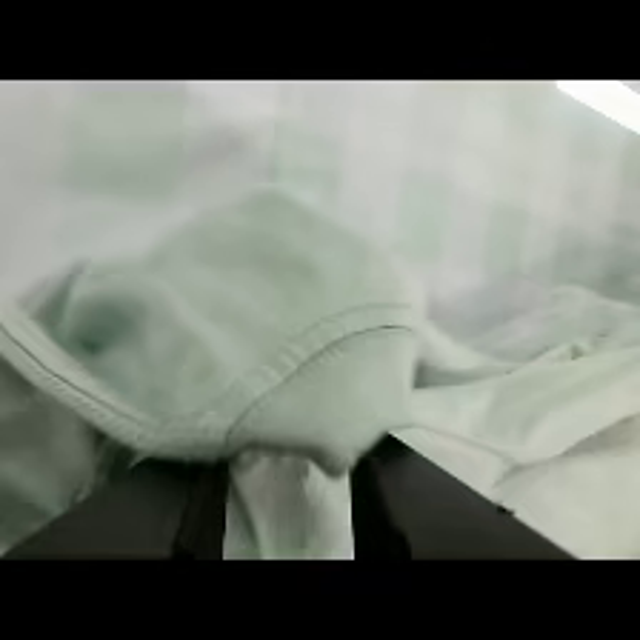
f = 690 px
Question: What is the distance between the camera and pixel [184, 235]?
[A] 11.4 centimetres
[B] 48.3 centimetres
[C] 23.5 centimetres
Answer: C

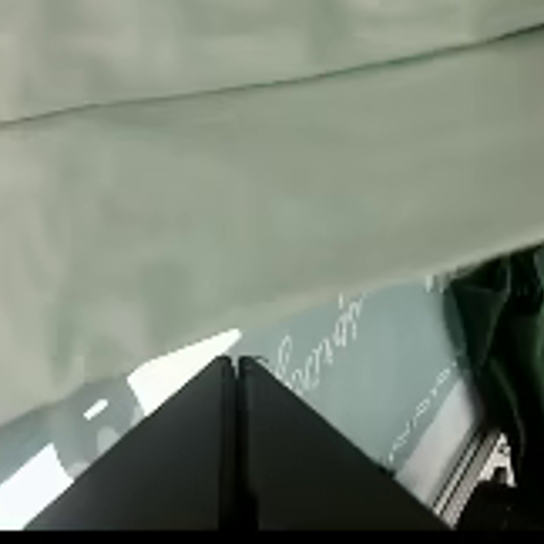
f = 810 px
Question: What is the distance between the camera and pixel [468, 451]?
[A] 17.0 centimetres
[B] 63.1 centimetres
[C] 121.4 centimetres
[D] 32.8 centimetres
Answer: B

